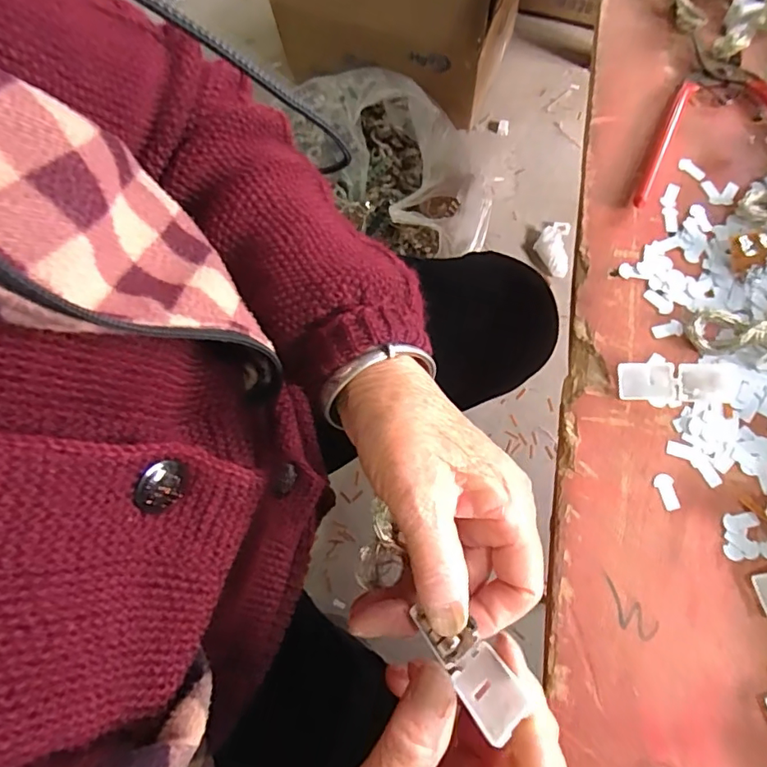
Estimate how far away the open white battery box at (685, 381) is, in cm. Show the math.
Edges: (618, 382), (737, 387)
Physical span: about 6.4 cm
Span in the image = sqrt((737 - 618)^2 + (387 - 382)^2) = 119 px
Focal length: about 510 px
Distance = focal length * physical span / span in the image = 510 * 6.4 / 119 = 27.4 cm
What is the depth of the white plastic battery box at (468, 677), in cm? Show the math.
Edges: (413, 607), (504, 746)
Physical span: about 6.1 cm
Span in the image = sqrt((504 - 413)^2 + (746 - 607)^2) = 166 px
Distance = focal length * physical span / span in the image = 510 * 6.1 / 166 = 18.7 cm
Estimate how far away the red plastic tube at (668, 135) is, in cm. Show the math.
Edges: (691, 80), (632, 205)
Physical span: about 8.7 cm
Span in the image = sqrt((691 - 632)^2 + (205 - 80)^2) = 138 px
Distance = focal length * physical span / span in the image = 510 * 8.7 / 138 = 32.2 cm
